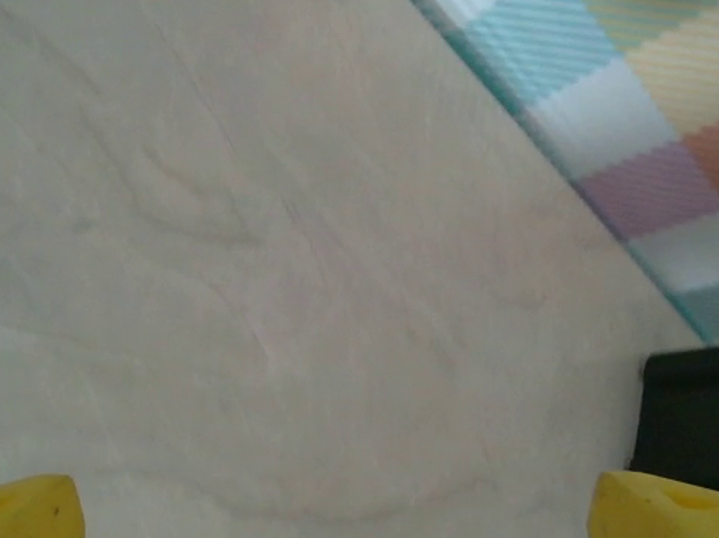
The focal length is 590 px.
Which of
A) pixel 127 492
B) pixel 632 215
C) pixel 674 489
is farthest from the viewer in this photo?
pixel 632 215

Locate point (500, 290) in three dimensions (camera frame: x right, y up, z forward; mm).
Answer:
(95, -15, 407)

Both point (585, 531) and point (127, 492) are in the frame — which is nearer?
point (127, 492)

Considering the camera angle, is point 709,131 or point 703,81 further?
point 709,131

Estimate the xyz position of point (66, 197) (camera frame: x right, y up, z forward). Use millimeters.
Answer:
(-119, 29, 234)

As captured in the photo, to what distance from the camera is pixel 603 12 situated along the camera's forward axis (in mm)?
418

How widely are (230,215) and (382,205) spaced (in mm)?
104

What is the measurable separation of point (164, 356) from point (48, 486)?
16.8cm

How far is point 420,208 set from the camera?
37.5cm

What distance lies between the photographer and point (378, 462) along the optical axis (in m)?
0.30

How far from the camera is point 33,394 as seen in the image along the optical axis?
20.9 centimetres

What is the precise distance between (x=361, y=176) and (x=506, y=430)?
0.18 meters

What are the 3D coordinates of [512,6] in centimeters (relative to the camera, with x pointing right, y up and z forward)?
(11.0, 19.0, 43.4)

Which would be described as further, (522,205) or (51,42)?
(522,205)

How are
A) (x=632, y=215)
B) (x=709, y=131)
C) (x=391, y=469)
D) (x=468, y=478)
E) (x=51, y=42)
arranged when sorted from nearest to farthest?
(x=51, y=42) → (x=391, y=469) → (x=468, y=478) → (x=709, y=131) → (x=632, y=215)

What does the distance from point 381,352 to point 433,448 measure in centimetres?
6.3

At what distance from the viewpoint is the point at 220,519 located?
9.53 inches

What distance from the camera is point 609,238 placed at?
53.1 cm

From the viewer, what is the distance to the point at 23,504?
0.245ft

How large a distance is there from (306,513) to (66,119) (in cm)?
20.3

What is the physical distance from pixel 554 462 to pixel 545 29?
12.11 inches

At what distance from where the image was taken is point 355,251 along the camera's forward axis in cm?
32.9

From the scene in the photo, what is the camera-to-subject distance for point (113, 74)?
10.27 inches
